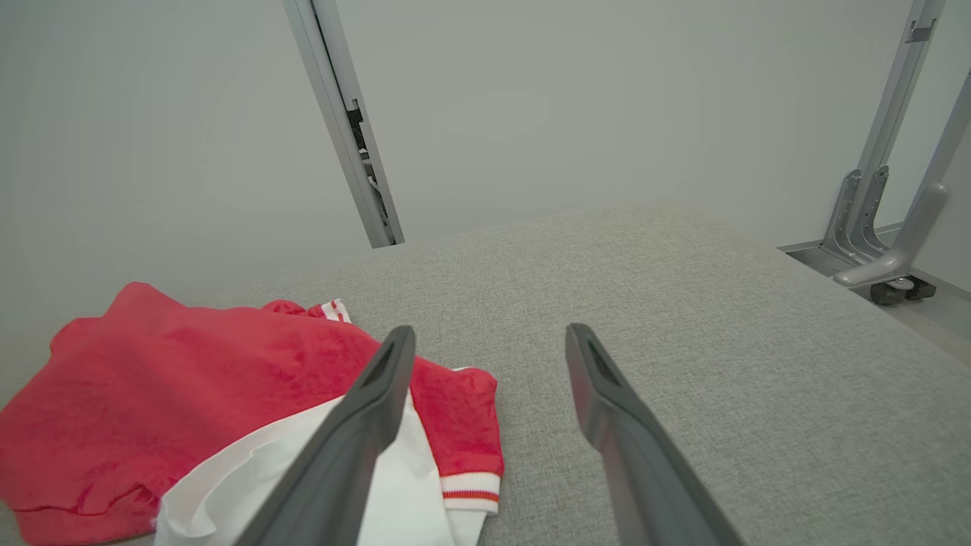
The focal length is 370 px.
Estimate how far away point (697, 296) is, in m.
0.27
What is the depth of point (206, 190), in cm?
63.1
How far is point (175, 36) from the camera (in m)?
0.52
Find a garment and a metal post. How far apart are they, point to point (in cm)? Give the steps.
Garment: at (190, 380), depth ≈ 20.1 cm
Metal post: at (343, 120), depth ≈ 61.6 cm
Offset across the image ≈ 31.7 cm
Depth offset = 61.6 - 20.1 = 41.5 cm
Distance = √(offset across the image² + depth offset²) = √(31.7² + 41.5²) = 52.2 cm
